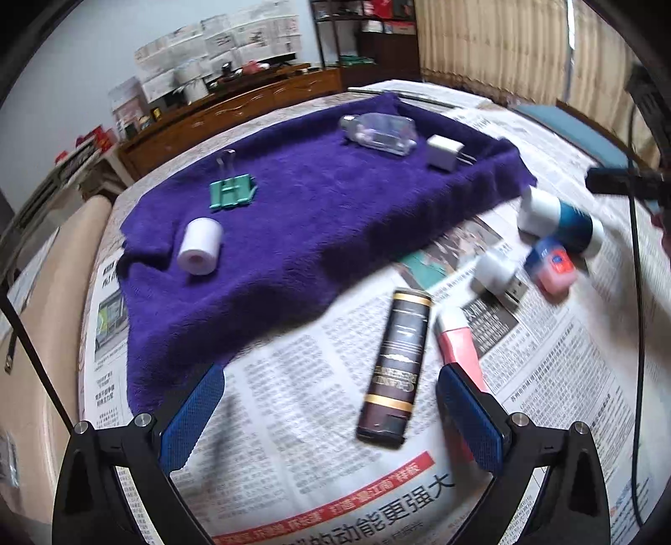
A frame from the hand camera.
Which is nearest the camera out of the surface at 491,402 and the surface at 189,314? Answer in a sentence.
Of the surface at 491,402 and the surface at 189,314, the lower depth value goes to the surface at 491,402.
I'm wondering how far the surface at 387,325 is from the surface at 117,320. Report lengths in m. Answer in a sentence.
Measured point to point, the surface at 117,320 and the surface at 387,325 are 0.223 meters apart.
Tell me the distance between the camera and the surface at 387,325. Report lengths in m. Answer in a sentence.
The surface at 387,325 has a depth from the camera of 0.128 meters.
